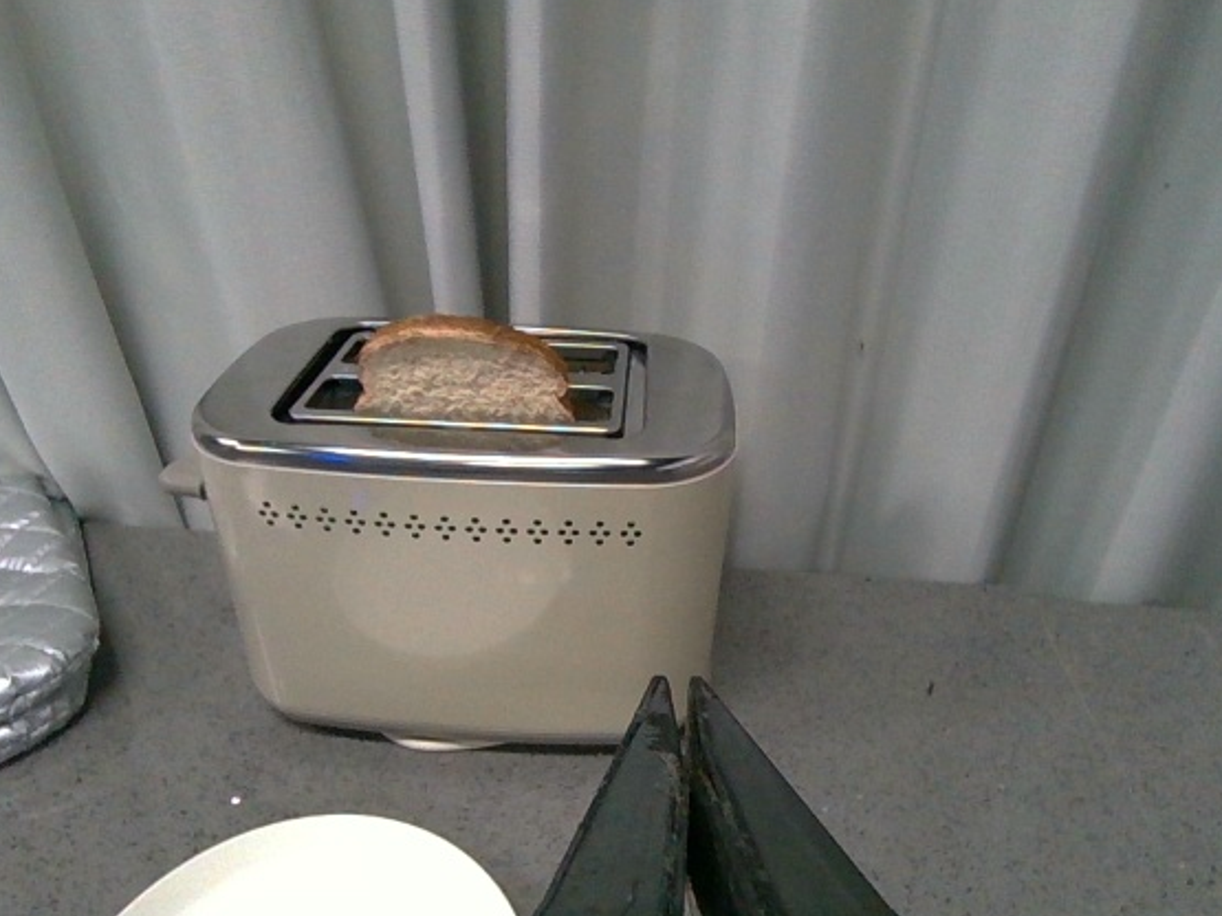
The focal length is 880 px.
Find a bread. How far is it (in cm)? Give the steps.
Position in the image: (437, 366)
Opposite edges: (359, 364), (566, 372)
Size in pixels = √((566 − 359)² + (372 − 364)²) = 207 px
Physical size ≈ 9.3 cm
Depth = focal length × physical size ÷ size in pixels = 880 × 9.3 ÷ 207 = 39.5 cm
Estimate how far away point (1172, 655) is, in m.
0.531
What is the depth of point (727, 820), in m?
0.075
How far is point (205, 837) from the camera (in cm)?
41.4
